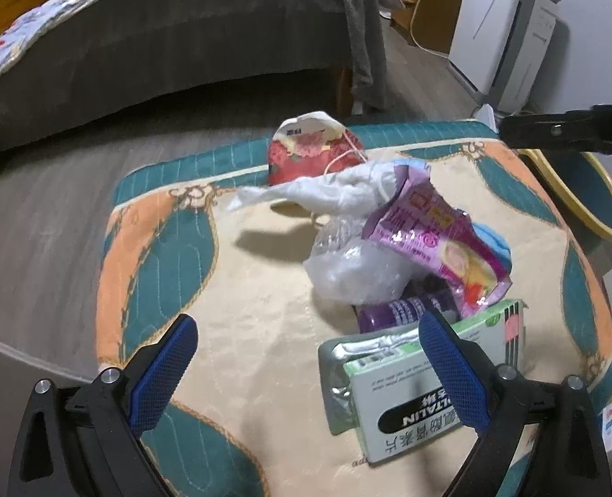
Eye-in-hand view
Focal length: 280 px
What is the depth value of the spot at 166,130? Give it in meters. ~0.684 m
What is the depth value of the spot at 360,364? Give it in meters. ~0.140 m
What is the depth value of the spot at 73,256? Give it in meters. ~0.472 m
